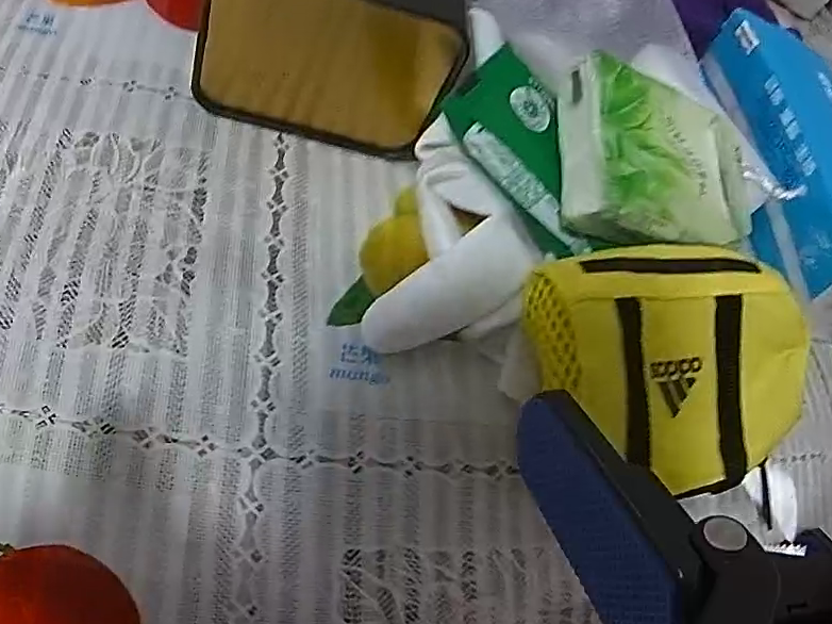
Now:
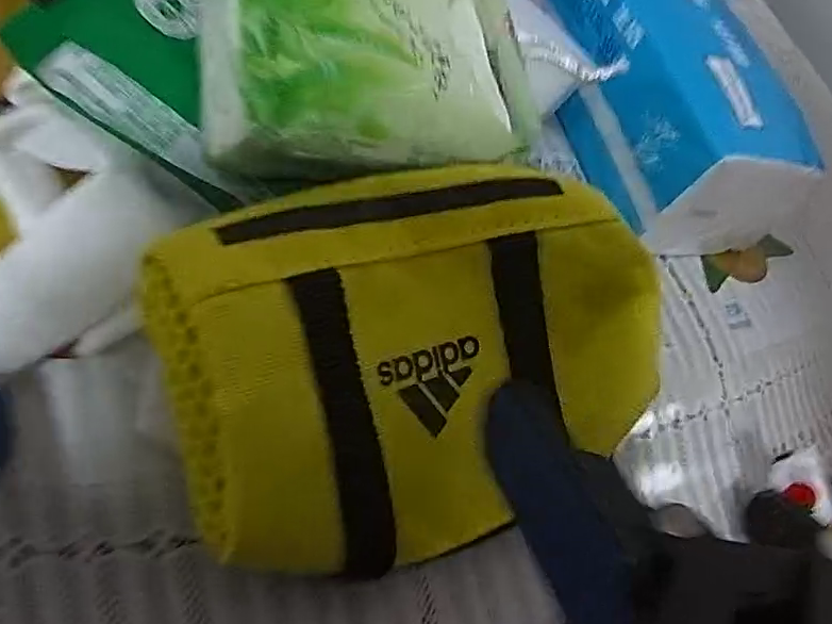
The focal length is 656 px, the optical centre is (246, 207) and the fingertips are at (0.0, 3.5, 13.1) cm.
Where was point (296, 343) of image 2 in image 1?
[617, 340]
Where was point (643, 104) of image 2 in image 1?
[809, 219]
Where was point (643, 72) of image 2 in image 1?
[812, 196]
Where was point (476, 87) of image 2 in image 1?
[719, 196]
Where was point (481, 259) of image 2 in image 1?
[710, 307]
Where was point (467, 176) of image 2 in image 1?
[709, 253]
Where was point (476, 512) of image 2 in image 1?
[692, 473]
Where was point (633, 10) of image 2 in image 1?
[811, 148]
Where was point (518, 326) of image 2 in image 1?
[724, 356]
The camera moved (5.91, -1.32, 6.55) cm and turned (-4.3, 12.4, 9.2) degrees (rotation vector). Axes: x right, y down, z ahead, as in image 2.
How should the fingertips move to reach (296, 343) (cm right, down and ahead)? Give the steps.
Match in image 1: (617, 340)
Lens distortion: too large to triangulate
Depth ≈ 10.7 cm
Right of the camera = (x − centre x) × depth ÷ focal length = (296 − 246) × 10.7 ÷ 656 = 0.8 cm
Down from the camera = (y − centre y) × depth ÷ focal length = (343 − 207) × 10.7 ÷ 656 = 2.2 cm
Offset = (right, down, depth) − fingertips = (0.8, 2.2, 10.7) − (0.0, 3.5, 13.1) = (0.8, -1.3, -2.4) cm
Between the fingers? no
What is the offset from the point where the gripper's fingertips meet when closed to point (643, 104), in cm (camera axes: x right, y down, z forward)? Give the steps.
Match in image 1: (809, 219)
Lens distortion: too large to triangulate
Depth ≈ 17.3 cm
Right of the camera ≈ 12.2 cm
Down from the camera ≈ -3.2 cm
Offset = (right, down, depth) − fingertips = (12.2, -3.2, 17.3) − (0.0, 3.5, 13.1) = (12.2, -6.7, 4.2) cm
Between the fingers? no
